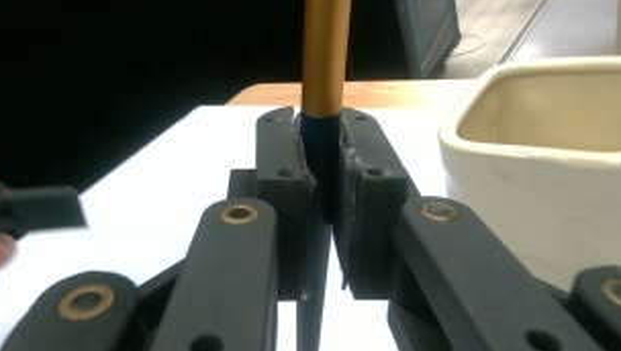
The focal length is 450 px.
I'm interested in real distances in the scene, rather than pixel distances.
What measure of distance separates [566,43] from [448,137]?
7.027 feet

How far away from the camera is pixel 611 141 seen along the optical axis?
222 millimetres

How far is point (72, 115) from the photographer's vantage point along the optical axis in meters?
1.10

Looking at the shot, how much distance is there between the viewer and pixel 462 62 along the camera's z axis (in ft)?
7.01

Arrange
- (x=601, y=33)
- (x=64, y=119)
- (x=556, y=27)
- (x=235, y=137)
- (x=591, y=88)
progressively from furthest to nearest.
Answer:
(x=556, y=27) → (x=601, y=33) → (x=64, y=119) → (x=235, y=137) → (x=591, y=88)

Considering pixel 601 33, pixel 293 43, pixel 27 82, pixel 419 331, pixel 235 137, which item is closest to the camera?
pixel 419 331

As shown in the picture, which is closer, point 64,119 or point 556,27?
point 64,119

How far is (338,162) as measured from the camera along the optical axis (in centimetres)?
10.0

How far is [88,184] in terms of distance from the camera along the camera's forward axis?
3.798 ft

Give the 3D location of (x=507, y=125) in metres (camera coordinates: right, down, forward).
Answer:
(0.105, -0.027, 0.243)

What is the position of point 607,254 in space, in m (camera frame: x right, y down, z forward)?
(0.110, 0.029, 0.173)

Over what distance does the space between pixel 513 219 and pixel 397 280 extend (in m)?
0.13

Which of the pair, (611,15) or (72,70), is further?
(611,15)

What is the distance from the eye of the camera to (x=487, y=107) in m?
0.23

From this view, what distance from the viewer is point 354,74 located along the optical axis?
1.64 metres

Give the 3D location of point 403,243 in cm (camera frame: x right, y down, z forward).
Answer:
(1.6, 1.2, 7.7)

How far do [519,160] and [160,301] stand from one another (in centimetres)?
14.6

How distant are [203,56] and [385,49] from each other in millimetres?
640

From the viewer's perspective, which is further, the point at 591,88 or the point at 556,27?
the point at 556,27

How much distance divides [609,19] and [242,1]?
5.441ft

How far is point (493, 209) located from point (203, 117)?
1.557ft

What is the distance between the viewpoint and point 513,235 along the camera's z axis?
19.4 centimetres

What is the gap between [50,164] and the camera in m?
1.06
